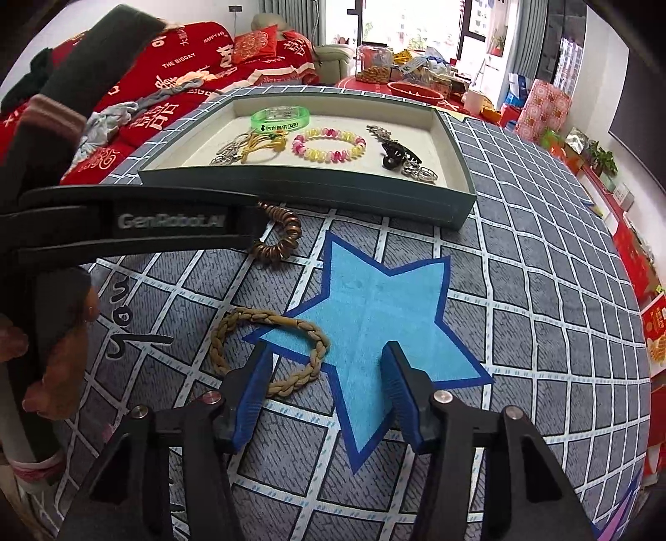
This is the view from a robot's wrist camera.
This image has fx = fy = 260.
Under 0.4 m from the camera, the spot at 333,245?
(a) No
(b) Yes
(b) Yes
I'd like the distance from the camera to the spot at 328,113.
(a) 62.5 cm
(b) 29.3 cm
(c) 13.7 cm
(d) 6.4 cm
(b) 29.3 cm
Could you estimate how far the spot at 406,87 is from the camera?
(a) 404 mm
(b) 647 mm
(b) 647 mm
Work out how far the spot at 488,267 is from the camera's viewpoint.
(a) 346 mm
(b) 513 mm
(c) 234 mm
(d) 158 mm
(d) 158 mm
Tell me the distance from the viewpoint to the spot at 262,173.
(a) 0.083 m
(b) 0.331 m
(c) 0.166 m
(c) 0.166 m
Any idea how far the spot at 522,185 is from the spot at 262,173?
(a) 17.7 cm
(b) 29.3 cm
(b) 29.3 cm
